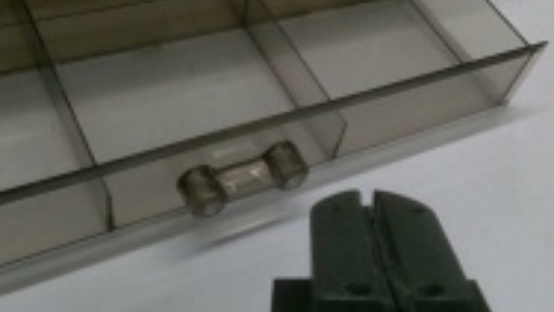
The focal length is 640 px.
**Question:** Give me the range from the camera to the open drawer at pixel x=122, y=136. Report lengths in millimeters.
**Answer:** About 198 mm.

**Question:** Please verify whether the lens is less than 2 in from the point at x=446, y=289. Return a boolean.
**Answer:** False

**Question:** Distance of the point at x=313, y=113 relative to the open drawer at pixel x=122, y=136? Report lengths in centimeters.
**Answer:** About 6.1 cm.

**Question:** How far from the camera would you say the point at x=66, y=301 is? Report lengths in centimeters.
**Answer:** About 16.2 cm.

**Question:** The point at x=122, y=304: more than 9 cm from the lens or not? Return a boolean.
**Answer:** True

